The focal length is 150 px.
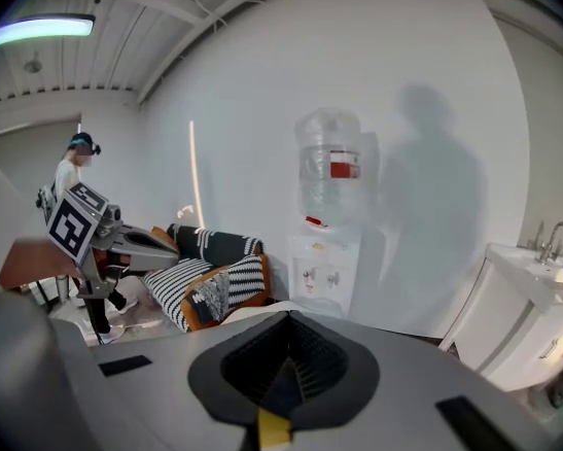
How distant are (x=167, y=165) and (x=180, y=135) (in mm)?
474

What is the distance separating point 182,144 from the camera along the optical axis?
4.587 ft

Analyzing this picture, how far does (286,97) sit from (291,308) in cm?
114.3

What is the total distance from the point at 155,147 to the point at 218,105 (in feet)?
4.687

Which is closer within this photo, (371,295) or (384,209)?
(384,209)

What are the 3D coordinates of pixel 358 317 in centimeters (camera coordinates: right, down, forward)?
(51.6, 61.7, 87.6)

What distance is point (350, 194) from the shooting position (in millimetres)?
544

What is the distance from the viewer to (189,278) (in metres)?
1.104

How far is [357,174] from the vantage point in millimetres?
549

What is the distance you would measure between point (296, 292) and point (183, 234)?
59.24 inches

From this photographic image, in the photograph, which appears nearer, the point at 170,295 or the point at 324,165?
the point at 324,165

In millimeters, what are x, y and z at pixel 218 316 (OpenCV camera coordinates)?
(-327, 463, 698)

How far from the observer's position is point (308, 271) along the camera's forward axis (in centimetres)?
64.4

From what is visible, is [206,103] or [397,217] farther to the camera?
[206,103]

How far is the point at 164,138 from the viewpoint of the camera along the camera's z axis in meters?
1.583

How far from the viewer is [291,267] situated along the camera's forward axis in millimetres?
683

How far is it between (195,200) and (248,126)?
92.0cm

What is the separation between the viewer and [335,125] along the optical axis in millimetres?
496

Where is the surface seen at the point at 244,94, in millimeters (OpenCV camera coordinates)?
(-268, -928, 916)

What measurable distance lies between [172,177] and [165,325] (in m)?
1.577

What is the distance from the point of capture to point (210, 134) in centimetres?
116.3

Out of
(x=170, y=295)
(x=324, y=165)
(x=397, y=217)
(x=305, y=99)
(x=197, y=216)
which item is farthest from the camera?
(x=197, y=216)

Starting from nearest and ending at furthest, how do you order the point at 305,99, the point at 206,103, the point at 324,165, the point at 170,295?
the point at 324,165
the point at 305,99
the point at 170,295
the point at 206,103
